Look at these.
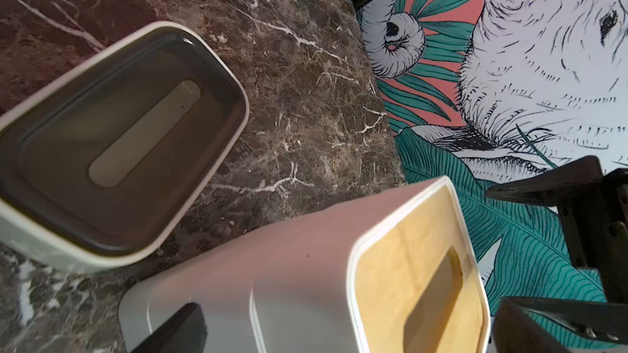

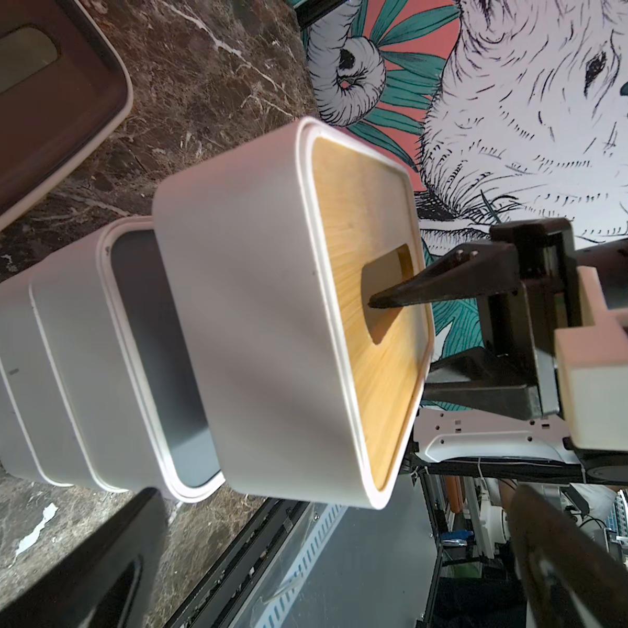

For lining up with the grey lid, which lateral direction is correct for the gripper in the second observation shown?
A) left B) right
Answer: A
